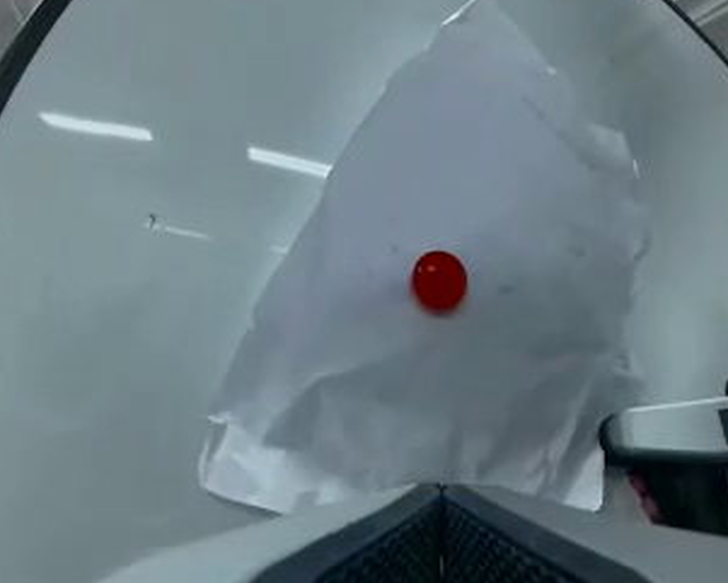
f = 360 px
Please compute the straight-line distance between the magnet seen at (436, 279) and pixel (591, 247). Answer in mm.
121 millimeters
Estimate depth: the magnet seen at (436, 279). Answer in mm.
182 millimeters
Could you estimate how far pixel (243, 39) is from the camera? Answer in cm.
18.4 centimeters
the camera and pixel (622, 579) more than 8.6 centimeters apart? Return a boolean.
false
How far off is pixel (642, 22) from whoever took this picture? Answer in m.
0.301 meters
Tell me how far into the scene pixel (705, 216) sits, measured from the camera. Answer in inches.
10.5 inches
